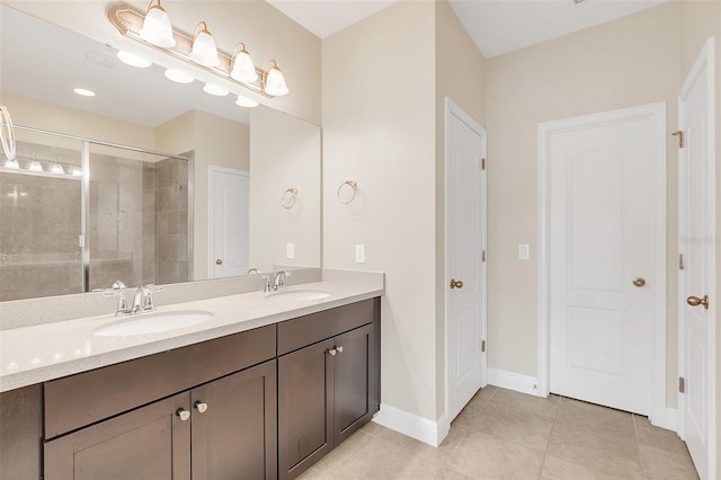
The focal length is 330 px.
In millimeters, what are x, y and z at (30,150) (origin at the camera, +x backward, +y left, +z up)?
(-1267, 1263, 343)

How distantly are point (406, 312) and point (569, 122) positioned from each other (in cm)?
190

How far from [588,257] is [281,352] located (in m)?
2.30

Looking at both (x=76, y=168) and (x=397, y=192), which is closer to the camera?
(x=76, y=168)

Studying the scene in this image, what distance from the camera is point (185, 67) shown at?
5.66ft

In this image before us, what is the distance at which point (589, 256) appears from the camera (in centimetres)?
246

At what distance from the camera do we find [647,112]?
2223 mm

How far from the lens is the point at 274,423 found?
1.50m

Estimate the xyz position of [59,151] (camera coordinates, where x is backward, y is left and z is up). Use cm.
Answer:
(-135, 123, 36)

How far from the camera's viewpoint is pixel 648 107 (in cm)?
221

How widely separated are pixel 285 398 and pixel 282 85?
1.80 metres

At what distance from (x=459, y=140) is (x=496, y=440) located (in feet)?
6.44

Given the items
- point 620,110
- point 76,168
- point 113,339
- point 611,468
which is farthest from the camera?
point 620,110

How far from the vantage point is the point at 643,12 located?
2227 mm

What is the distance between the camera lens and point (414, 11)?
206 cm

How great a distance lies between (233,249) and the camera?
198 cm

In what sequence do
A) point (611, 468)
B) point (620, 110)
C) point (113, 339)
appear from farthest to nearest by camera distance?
point (620, 110), point (611, 468), point (113, 339)

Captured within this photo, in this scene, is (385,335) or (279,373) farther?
(385,335)

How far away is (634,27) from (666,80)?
44 cm

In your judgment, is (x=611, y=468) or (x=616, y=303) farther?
(x=616, y=303)

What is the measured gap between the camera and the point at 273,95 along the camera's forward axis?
2154 millimetres

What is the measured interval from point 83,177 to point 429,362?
199 cm

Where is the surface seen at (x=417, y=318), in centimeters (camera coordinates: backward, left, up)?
(-206, -36, -49)
